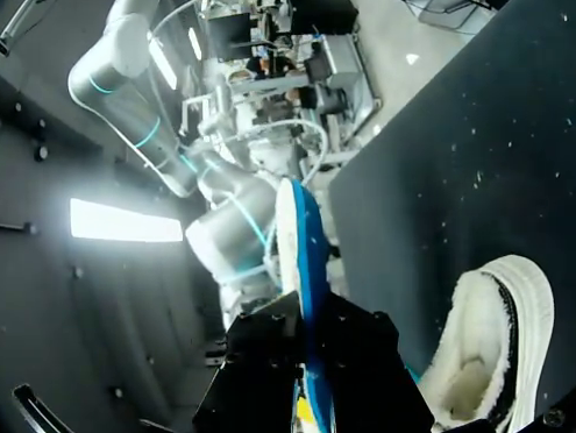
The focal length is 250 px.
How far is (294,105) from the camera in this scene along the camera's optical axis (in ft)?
11.289

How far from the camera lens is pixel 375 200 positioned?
38.8 cm

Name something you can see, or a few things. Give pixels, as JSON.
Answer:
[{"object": "insole", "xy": [301, 269]}]

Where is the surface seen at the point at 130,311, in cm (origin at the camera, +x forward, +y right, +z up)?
(253.9, -204.9, -123.1)

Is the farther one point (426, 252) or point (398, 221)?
point (398, 221)

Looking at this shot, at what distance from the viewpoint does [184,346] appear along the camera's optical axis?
12.008 feet

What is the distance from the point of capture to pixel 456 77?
0.475ft

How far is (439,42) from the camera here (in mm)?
791

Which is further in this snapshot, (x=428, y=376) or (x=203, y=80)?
(x=203, y=80)

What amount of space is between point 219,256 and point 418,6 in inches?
37.93

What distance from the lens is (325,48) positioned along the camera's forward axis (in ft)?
5.247

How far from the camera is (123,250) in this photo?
267.0cm

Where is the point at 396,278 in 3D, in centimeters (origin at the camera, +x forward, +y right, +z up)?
(35.2, 16.8, -10.0)

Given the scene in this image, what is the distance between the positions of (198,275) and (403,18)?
5.136 m

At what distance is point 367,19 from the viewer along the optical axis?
133.4 centimetres

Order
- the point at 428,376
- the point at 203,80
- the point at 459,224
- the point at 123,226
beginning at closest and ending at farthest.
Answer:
the point at 428,376
the point at 459,224
the point at 123,226
the point at 203,80

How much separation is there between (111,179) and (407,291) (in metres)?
3.226

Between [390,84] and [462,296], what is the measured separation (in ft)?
5.363
